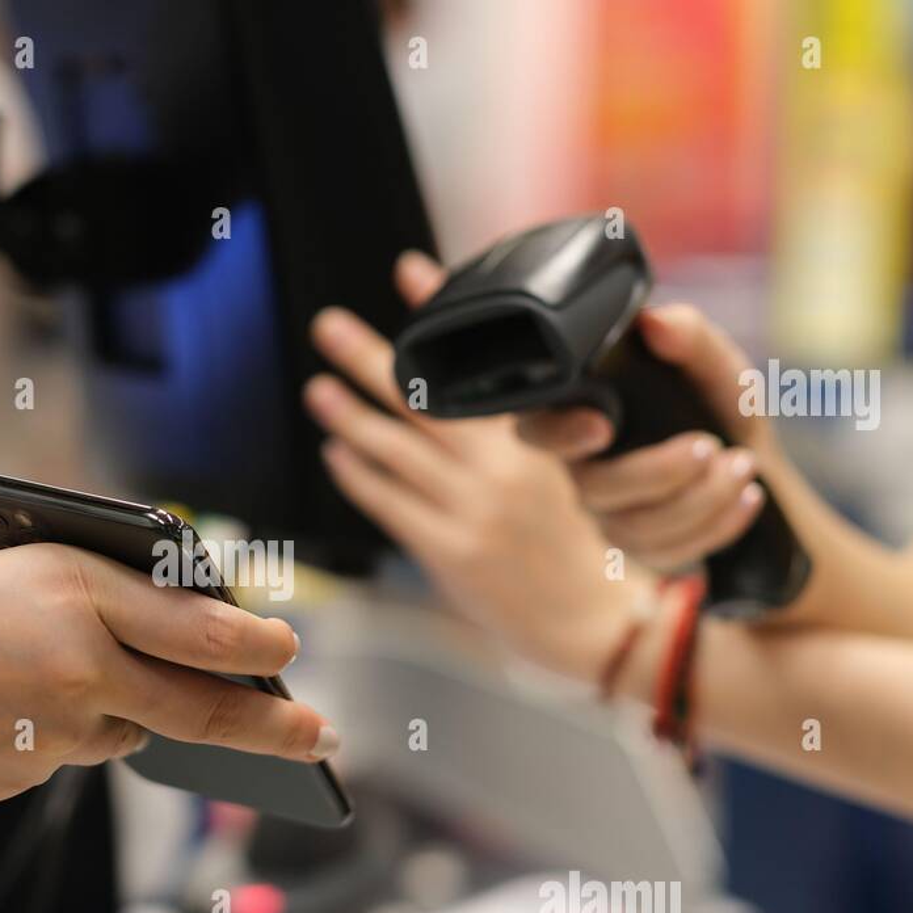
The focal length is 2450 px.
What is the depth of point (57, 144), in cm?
91.5
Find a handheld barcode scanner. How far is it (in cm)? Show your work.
Position in the image: (583, 358)
Opposite edges: (467, 263), (804, 580)
Size in the image = √((804 - 467)² + (580 - 263)²) = 463 px
Real size ≈ 13.9 cm
Depth = focal length · real size / size in the image = 2450 · 13.9 / 463 = 73.6 cm
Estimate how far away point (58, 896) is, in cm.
87.9
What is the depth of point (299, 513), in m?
0.869
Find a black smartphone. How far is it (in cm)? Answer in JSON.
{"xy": [147, 554], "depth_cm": 60.6}
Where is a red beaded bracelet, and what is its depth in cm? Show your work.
Position in the image: (681, 669)
Opposite edges: (685, 764), (688, 575)
Size in the image = √((688 - 685)² + (764 - 575)²) = 189 px
Real size ≈ 6.6 cm
Depth = focal length · real size / size in the image = 2450 · 6.6 / 189 = 85.6 cm
